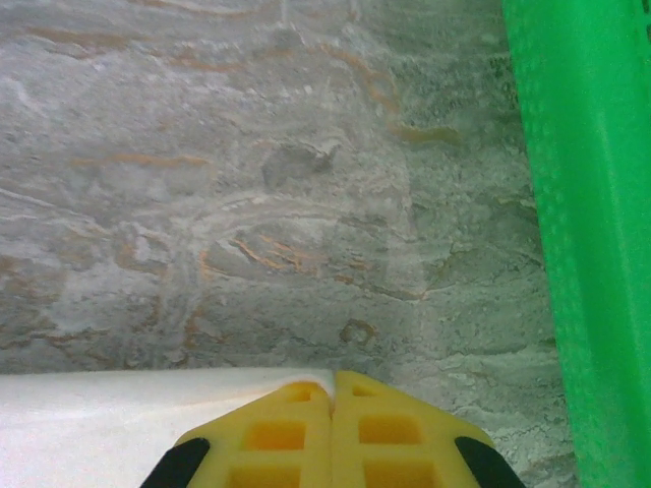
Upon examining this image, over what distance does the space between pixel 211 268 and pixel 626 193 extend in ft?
0.500

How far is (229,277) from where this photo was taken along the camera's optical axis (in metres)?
0.178

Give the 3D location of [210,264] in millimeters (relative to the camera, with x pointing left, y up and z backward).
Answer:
(52, -9, -178)

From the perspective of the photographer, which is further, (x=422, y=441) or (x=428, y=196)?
(x=428, y=196)

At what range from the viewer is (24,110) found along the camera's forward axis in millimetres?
183

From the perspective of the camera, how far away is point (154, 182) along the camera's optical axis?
18.0 centimetres

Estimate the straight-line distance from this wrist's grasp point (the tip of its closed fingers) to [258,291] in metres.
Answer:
0.091

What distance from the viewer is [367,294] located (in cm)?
17.4

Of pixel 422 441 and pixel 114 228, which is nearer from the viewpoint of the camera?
pixel 422 441

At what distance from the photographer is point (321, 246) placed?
6.90 inches

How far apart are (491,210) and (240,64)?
0.421 ft

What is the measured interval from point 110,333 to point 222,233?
7.0 centimetres

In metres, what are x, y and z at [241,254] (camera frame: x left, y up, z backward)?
(0.038, -0.005, -0.178)

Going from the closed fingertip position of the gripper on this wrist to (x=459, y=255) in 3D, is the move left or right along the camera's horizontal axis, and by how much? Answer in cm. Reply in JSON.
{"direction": "right", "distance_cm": 5.6}

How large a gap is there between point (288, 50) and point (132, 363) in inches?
6.24

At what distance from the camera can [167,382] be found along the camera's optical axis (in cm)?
16.9

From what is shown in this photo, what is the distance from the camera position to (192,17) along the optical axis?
17.8 centimetres

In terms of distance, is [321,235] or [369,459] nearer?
[369,459]

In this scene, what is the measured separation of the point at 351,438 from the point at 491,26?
177 mm

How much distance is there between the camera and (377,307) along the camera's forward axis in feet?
0.571

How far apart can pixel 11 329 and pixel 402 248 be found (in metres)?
0.185

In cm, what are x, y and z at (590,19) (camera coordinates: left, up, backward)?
(-4.8, 4.1, -7.2)

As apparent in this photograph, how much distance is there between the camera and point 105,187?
0.594ft

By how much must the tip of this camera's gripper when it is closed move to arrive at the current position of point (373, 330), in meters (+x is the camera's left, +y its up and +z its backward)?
(-0.020, -0.002, -0.081)

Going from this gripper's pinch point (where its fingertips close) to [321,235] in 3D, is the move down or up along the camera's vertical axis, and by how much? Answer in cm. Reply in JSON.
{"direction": "up", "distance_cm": 3.9}
